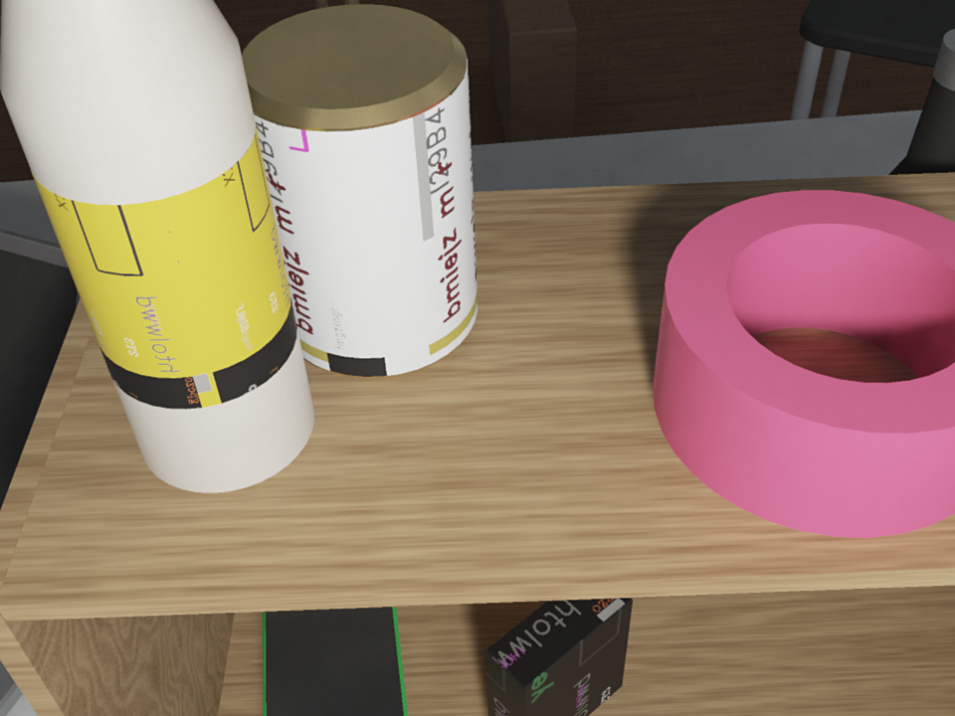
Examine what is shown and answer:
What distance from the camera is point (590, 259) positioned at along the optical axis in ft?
1.395

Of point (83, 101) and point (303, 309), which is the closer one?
point (83, 101)

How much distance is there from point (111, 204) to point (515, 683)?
30.7 centimetres

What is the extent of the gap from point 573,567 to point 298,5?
8.554ft

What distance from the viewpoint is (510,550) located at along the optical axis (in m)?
0.325

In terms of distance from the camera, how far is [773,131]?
0.967 meters

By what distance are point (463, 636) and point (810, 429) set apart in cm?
34.1

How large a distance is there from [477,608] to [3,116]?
2146mm

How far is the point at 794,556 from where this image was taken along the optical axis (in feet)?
1.050

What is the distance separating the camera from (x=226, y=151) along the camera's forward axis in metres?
0.271

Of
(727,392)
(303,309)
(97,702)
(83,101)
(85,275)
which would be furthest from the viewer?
(97,702)

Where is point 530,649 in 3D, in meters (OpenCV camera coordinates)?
(0.025, 0.136, 0.491)

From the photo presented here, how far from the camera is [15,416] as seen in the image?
23.32 inches

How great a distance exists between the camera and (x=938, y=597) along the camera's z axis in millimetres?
602

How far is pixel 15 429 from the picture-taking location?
595 millimetres

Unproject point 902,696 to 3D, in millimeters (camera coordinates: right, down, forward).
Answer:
(225, 179, 559)

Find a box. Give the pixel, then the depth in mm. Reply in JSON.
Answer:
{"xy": [559, 658], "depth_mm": 488}

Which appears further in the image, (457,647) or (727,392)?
(457,647)
